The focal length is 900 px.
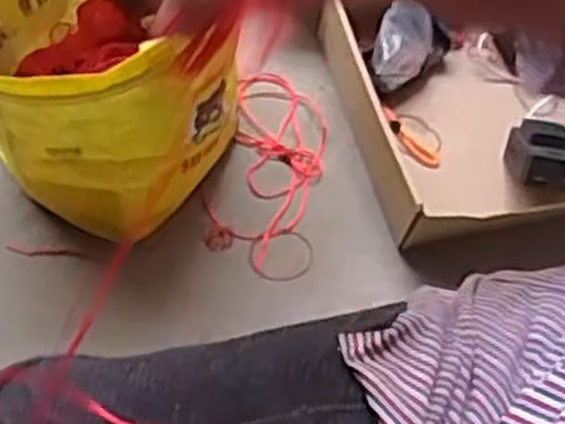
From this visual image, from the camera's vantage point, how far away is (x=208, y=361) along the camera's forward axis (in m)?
0.435

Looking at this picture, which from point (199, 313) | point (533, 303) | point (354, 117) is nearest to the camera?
point (533, 303)

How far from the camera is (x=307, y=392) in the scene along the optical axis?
0.396 metres

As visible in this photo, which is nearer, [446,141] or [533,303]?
[533,303]

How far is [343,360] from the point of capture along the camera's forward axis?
40.5 centimetres

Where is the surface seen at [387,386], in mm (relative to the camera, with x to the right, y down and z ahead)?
(42, 72, 389)

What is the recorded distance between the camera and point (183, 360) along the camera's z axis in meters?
0.440

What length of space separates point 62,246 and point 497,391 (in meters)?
0.528

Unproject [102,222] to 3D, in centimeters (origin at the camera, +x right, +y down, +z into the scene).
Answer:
(-16.7, 1.0, 82.9)

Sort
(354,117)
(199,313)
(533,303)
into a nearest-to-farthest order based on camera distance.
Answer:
(533,303), (199,313), (354,117)

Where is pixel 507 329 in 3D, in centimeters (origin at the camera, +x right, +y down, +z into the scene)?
(9.5, 5.0, 40.9)

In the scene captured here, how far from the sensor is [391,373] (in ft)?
1.292

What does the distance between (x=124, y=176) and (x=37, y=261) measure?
131mm

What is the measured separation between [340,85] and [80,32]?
26.2 cm

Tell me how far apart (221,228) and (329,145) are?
142mm

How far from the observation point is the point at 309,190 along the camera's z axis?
34.83 inches

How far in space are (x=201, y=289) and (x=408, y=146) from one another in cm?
25.3

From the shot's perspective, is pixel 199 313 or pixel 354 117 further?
pixel 354 117

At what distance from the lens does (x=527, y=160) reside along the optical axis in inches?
34.05

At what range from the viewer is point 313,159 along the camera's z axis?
0.898 m

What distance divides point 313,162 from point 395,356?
508mm

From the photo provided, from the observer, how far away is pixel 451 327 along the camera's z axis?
0.414m

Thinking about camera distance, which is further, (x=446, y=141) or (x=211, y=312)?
(x=446, y=141)
